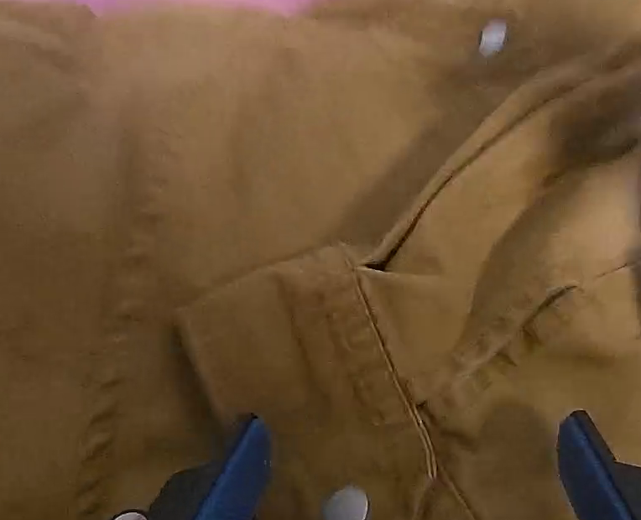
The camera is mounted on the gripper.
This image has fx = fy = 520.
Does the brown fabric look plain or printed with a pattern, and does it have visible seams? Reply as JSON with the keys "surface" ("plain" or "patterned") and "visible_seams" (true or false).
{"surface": "plain", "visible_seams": true}
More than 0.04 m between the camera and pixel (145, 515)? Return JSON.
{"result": true}
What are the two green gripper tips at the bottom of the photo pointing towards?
The gripper tips are blue rather than green, and they point towards the brown cloth.
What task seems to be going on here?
Handling or folding a brown garment
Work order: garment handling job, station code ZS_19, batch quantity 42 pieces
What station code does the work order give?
The work order gives the station code ZS_19.
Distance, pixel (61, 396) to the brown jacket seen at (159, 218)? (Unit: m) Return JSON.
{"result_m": 0.057}
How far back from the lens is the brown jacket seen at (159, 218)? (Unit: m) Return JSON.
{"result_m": 0.140}
